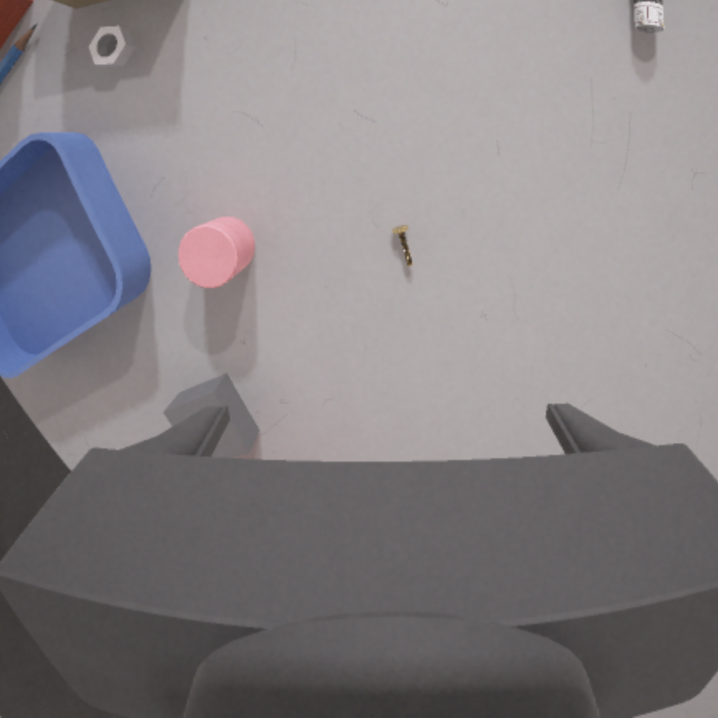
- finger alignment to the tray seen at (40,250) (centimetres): left: 19 and up: 3
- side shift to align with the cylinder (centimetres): left: 7
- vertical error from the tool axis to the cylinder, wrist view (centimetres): up: 3
